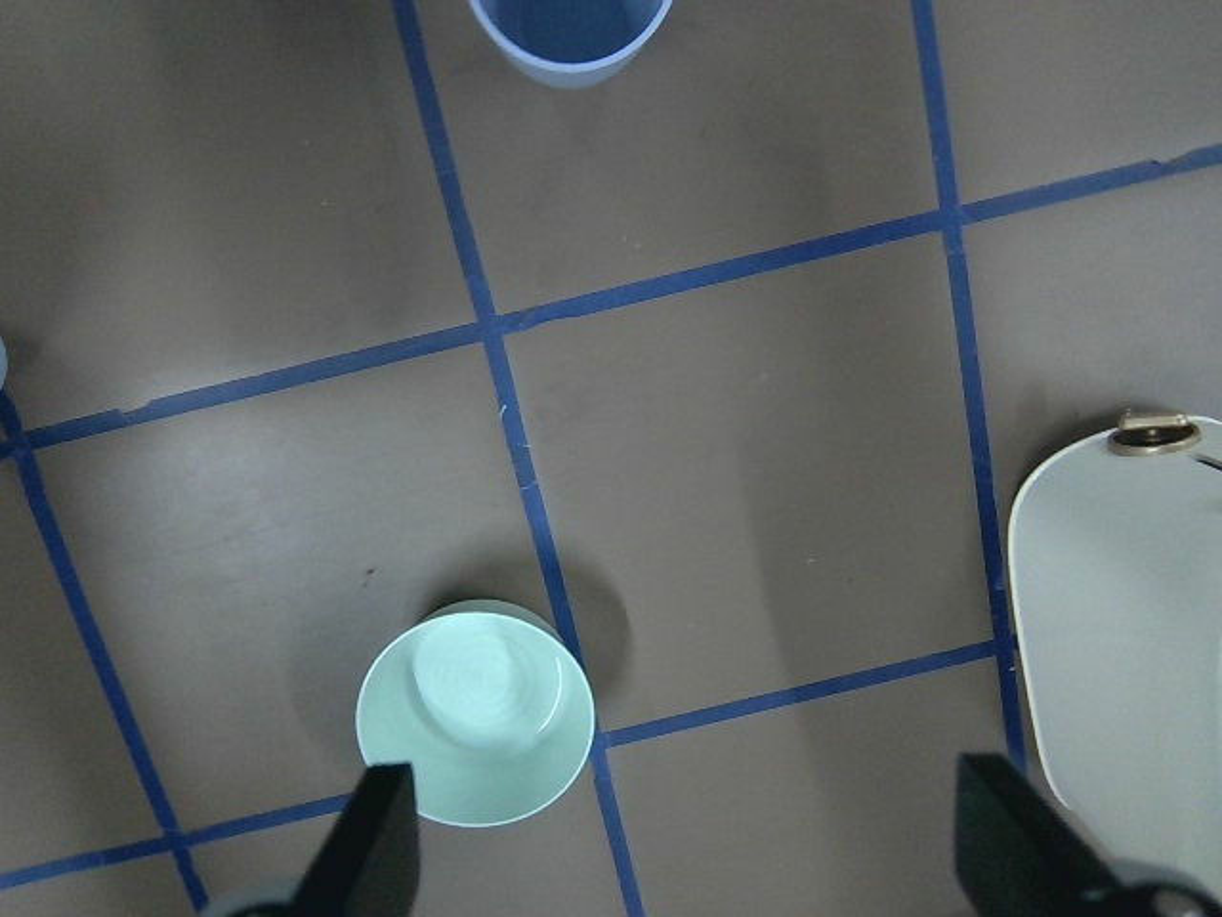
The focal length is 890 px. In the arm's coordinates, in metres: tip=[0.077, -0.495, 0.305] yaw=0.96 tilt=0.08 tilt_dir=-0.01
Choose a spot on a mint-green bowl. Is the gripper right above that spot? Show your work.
Mint-green bowl: at (478, 698)
Spot straight below the gripper: (613, 469)
Error right in the image ≈ -0.077 m
Error up in the image ≈ -0.126 m
Image right, in the arm's axes = (cos(yaw), sin(yaw)) = (cos(0.96), sin(0.96)) = (0.574, 0.819)
Image up, in the arm's axes = (-sin(yaw), cos(yaw)) = (-0.819, 0.574)
Move = error right × image right + error up × image up = -0.077 × (0.574, 0.819) + (-0.126) × (-0.819, 0.574) = (0.059, -0.135) m
Target = tip + move = (0.077, -0.495) + (0.059, -0.135) = (0.136, -0.630) m
Length of the move = √(0.059² + (-0.135)²) = 0.147 m
Lined up (within 0.02 m)? 0.147 ≥ 0.02, so no
